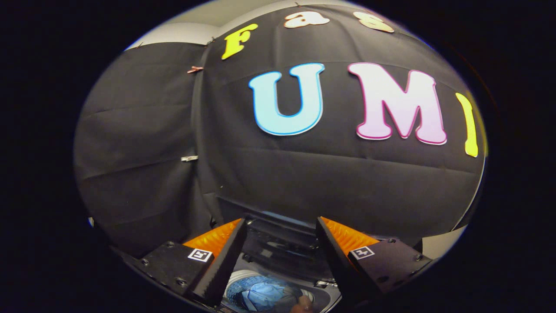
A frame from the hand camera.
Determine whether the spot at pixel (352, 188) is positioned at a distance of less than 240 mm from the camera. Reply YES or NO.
NO.

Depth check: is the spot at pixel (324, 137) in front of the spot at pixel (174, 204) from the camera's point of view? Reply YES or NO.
YES.

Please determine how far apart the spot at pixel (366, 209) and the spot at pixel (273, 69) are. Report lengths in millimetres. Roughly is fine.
728 mm.

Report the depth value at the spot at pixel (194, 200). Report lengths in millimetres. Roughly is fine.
815 mm.

